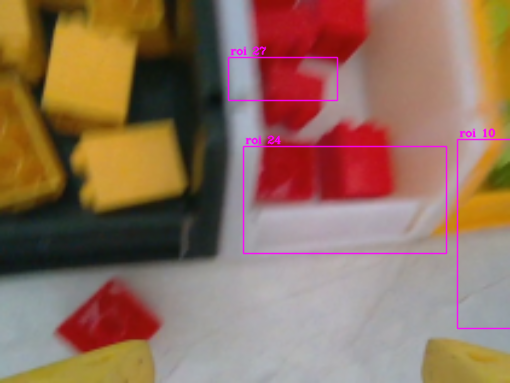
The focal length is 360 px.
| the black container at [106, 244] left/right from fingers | Left: 7.3 centimeters. |
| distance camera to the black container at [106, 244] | 14.6 centimeters. |
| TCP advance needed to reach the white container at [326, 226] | 9.3 centimeters. |
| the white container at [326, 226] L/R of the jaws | Right. |
